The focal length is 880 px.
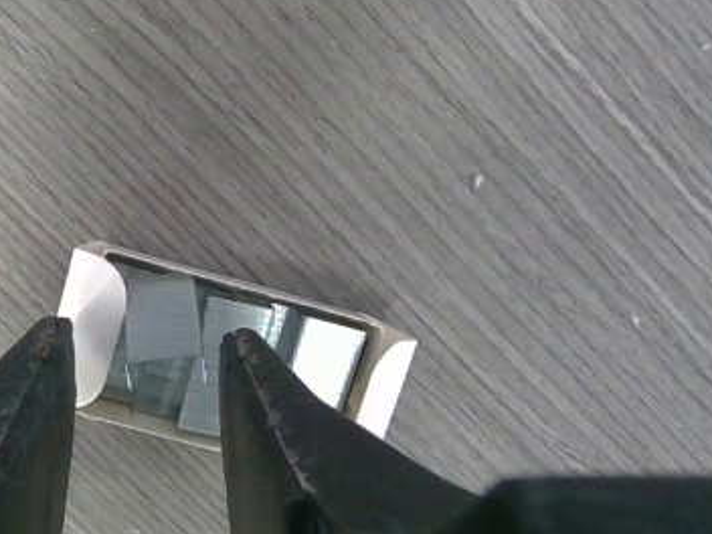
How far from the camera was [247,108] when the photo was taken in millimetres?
165

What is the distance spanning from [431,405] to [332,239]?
41 mm

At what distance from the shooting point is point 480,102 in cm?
17.6

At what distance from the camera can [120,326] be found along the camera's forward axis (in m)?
0.150

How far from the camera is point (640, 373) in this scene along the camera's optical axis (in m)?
0.196

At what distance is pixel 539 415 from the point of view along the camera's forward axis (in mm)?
193

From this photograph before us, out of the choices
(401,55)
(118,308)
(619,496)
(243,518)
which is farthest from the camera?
(401,55)

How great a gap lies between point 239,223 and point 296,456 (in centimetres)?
8.6

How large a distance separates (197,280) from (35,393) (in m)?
0.056

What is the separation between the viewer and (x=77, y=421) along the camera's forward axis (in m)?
0.170

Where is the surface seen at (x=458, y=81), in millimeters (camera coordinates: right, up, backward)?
(18, 35, -174)

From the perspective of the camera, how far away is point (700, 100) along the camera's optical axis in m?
0.186

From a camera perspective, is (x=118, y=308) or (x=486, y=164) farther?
(x=486, y=164)

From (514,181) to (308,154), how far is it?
0.135ft

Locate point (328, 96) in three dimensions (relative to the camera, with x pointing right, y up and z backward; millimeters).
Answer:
(-6, 32, -168)

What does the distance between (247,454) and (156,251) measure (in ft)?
0.240

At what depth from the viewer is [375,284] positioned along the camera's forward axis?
0.178 metres

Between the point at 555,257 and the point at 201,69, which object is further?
the point at 555,257

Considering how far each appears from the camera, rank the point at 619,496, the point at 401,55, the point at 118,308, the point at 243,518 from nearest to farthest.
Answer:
the point at 619,496, the point at 243,518, the point at 118,308, the point at 401,55

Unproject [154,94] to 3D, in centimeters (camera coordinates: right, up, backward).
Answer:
(-3.8, 3.2, -16.0)

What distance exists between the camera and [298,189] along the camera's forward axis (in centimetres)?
17.1

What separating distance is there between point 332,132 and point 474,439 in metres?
0.071

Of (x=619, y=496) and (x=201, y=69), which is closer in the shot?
(x=619, y=496)
